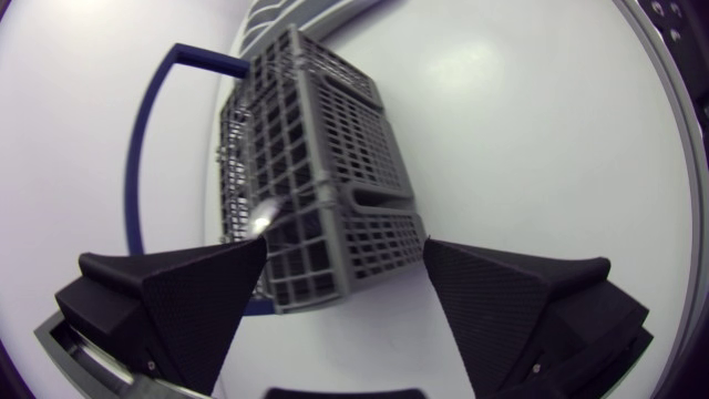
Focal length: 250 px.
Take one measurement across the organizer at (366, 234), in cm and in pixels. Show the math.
Real size ≈ 17.0 cm
Opposite edges: (221, 197), (392, 135)
Size in the image = √((392 - 221)² + (197 - 135)²) = 182 px
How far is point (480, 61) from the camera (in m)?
0.189
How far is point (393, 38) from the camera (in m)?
0.259
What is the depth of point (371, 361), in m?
0.221
